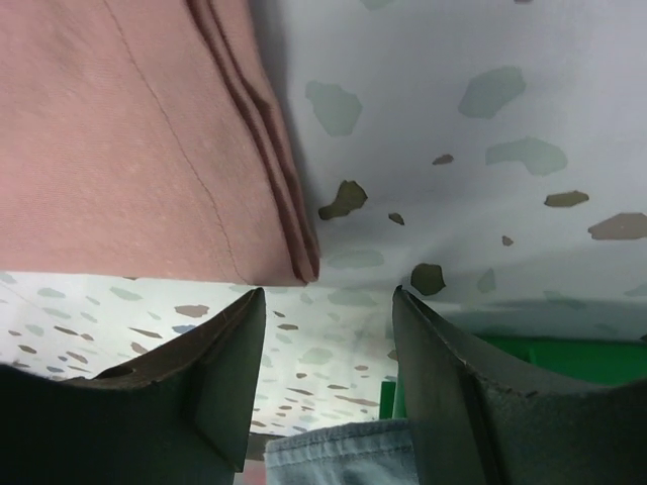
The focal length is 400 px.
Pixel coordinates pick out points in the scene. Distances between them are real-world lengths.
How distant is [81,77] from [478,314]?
151 mm

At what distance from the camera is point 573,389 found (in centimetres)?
4.1

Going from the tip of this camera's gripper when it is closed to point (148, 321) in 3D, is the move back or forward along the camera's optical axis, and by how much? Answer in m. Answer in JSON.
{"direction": "forward", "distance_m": 0.064}

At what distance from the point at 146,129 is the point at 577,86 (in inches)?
4.09

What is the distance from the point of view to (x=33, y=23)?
0.284 feet

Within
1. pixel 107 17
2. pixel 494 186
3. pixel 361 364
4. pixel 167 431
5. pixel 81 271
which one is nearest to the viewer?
pixel 167 431

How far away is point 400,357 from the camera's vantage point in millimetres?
131

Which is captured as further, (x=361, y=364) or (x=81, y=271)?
(x=361, y=364)

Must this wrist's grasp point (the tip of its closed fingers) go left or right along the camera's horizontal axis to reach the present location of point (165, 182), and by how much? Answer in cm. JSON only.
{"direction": "left", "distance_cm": 5.0}

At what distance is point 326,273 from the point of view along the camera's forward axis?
15.1 cm

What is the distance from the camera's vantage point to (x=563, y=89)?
3.27 inches

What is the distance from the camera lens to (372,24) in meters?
0.079

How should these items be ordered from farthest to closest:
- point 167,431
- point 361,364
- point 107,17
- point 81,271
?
point 361,364 → point 81,271 → point 107,17 → point 167,431

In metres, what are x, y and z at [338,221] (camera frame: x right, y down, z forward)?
(0.002, -0.009, 0.127)

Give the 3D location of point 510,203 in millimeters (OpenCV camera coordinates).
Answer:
(50, -13, 110)

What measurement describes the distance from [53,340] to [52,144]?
201 mm

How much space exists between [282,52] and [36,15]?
53 millimetres

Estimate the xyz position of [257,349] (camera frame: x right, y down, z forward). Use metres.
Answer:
(-0.024, 0.033, 0.129)

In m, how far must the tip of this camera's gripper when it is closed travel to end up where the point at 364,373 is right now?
0.095

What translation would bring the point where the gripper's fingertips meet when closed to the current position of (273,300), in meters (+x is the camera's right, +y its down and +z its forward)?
(-0.024, 0.005, 0.024)

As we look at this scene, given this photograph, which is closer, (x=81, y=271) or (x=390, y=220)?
(x=390, y=220)

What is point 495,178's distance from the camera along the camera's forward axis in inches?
4.09

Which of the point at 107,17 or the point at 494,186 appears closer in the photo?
the point at 107,17

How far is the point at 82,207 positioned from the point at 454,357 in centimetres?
13.0

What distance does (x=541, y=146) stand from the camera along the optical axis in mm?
94

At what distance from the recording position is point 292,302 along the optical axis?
0.172 metres

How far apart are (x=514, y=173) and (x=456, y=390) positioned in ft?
0.193
